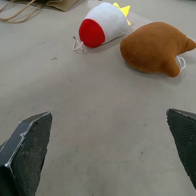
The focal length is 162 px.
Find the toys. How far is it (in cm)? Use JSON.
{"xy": [154, 47], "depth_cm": 20.9}
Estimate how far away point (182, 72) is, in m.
0.227
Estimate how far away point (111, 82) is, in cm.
21.9
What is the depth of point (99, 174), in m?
0.146
